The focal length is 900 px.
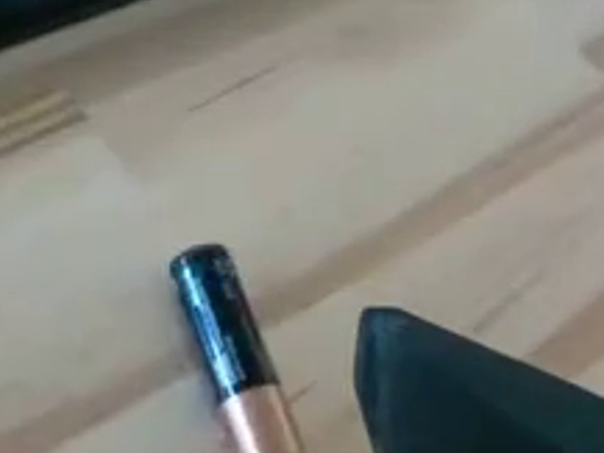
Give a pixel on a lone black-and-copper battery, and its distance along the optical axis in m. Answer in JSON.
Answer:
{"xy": [229, 359], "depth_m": 0.186}

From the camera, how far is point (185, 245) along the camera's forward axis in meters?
0.207

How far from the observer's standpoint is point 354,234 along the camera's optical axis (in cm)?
22.5

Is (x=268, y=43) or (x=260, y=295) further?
(x=268, y=43)

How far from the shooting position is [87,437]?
0.176 metres

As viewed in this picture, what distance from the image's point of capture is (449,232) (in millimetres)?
235

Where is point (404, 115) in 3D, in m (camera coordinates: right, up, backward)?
(0.026, 0.030, -0.252)

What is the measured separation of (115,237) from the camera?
20.2cm

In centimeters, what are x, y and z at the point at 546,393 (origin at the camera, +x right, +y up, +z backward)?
(2.1, -1.5, -9.0)

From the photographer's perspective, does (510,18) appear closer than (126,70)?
No

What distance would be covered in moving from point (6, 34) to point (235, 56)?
6.1 centimetres

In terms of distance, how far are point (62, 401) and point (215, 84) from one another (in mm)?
96

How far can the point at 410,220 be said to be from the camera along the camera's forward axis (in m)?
0.233

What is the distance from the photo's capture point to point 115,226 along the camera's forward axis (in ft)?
0.667

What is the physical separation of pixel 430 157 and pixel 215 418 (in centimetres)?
9.6

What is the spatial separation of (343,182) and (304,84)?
31 mm

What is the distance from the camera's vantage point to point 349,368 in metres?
0.205

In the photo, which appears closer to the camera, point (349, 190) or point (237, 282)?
point (237, 282)
